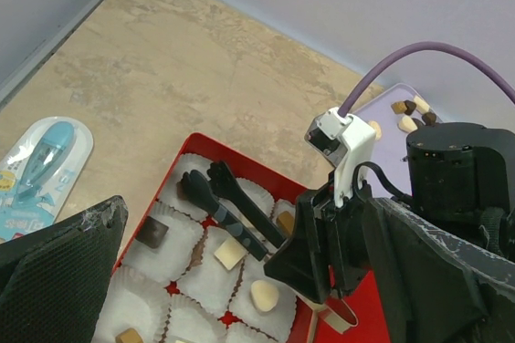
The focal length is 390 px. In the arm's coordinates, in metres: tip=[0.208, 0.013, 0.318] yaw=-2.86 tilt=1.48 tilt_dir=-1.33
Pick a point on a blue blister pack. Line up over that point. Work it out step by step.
Blue blister pack: at (27, 181)
Spot straight below the gripper: (142, 338)
Offset right in the image ≈ -0.140 m
Offset up in the image ≈ 0.137 m
Image right, in the arm's axes = (cos(yaw), sin(yaw)) = (cos(-2.86), sin(-2.86)) = (-0.961, -0.278)
Image up, in the arm's axes = (-sin(yaw), cos(yaw)) = (0.278, -0.961)
Move = offset right × image right + offset up × image up = -0.140 × (-0.961, -0.278) + 0.137 × (0.278, -0.961) = (0.173, -0.093) m
New position = tip + move = (0.208, 0.013) + (0.173, -0.093) = (0.381, -0.080) m
Length of the move = √(0.173² + (-0.093)²) = 0.196 m
Lined up before moving (within 0.02 m)? 0.196 ≥ 0.02, so no
